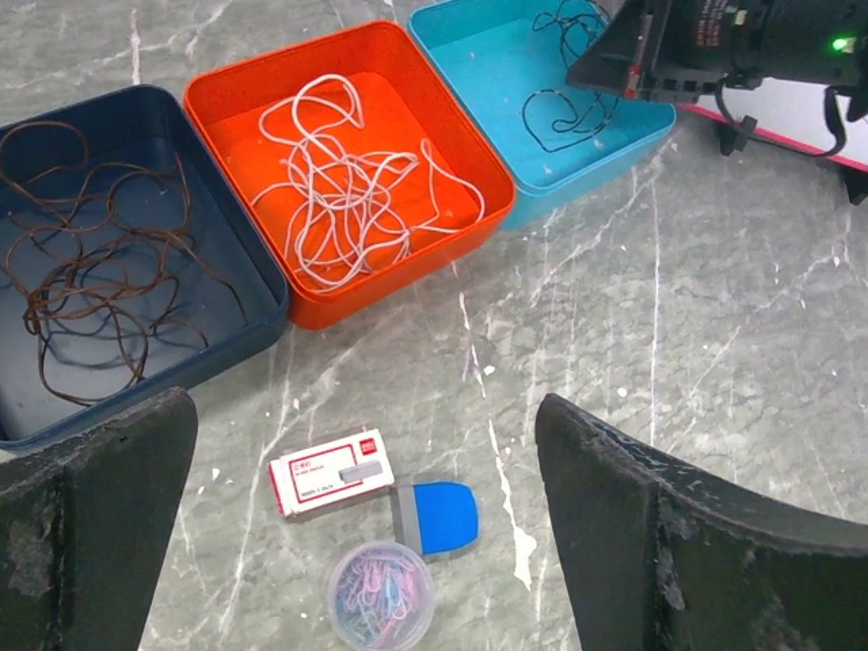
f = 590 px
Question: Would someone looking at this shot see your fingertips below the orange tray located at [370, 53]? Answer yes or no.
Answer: yes

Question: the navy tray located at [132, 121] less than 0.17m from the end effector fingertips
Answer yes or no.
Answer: no

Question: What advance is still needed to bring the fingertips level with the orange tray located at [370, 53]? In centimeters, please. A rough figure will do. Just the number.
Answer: 39

